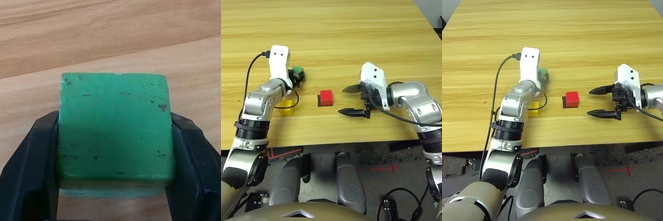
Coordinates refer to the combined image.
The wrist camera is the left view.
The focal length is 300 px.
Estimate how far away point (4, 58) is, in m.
0.171
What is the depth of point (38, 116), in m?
0.156
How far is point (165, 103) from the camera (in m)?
0.106
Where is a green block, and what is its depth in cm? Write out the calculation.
Location: (115, 128)
Opposite edges: (58, 134), (172, 134)
Apparent span = 172 − 58 = 114 px
True span ≈ 3.8 cm
Depth = focal length × true span ÷ apparent span = 300 × 3.8 ÷ 114 = 10.0 cm
